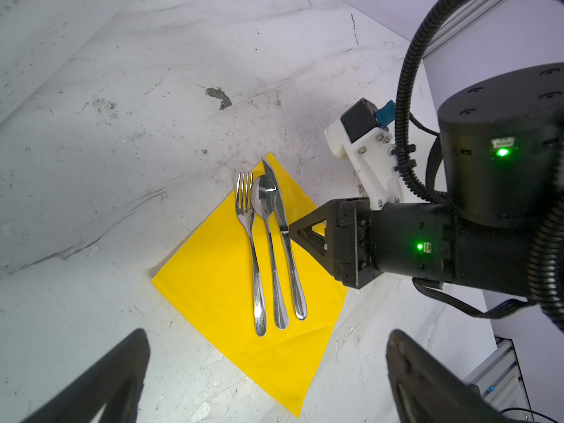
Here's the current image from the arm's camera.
Prompt: If the fingertips moved straight toward the fork at (253, 249) and could travel 10 centimetres, would they fall short of it? Answer yes or no.
Response: yes

Prompt: To narrow the gripper's gap from the knife at (279, 204), is a move to the left or to the right needed?
Response: right

